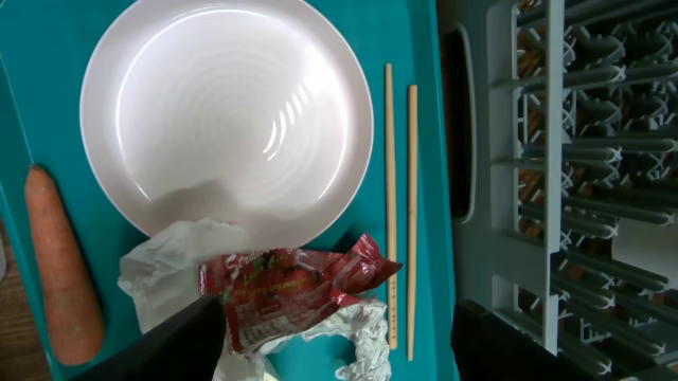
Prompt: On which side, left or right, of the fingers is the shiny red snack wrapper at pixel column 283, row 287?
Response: left

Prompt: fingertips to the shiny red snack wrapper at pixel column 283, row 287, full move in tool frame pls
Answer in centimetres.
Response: left: 3.8 cm, down: 9.0 cm, forward: 11.1 cm

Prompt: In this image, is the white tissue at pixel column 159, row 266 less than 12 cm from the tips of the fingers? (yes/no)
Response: no

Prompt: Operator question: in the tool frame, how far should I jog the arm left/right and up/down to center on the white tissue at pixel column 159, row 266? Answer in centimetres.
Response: left: 11.5 cm, down: 6.8 cm

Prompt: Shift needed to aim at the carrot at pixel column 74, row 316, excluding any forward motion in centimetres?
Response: left: 16.6 cm, down: 9.3 cm

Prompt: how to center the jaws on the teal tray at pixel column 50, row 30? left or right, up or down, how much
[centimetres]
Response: left: 17.8 cm, up: 6.9 cm

